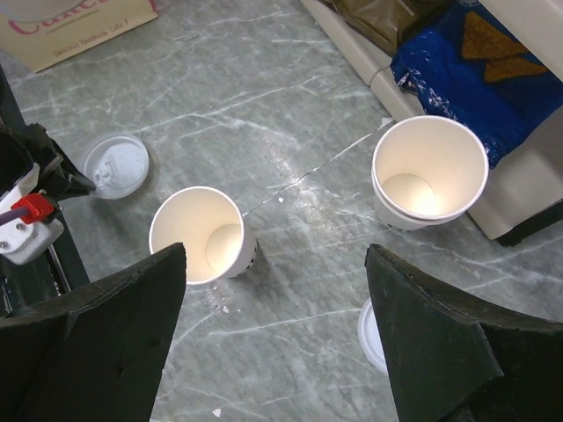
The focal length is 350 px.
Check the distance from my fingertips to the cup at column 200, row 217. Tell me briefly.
Around 23.0 cm to the cup at column 200, row 217.
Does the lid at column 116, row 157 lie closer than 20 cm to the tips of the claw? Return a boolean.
false
